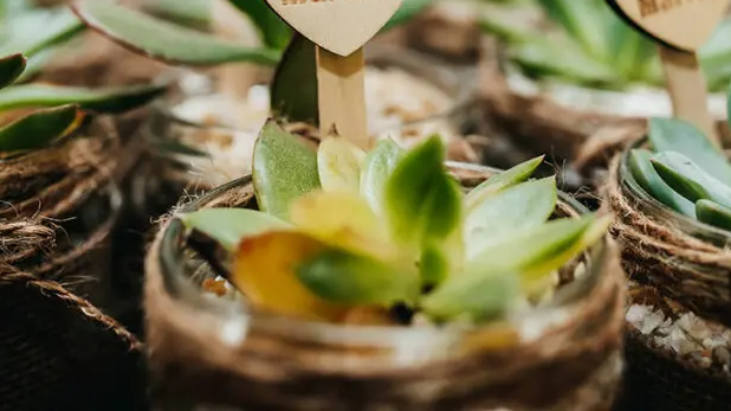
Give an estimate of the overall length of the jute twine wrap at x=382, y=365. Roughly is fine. Approximately 7 cm
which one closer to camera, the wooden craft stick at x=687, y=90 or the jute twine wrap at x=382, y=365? The jute twine wrap
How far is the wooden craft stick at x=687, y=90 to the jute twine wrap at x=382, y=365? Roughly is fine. Approximately 11 cm
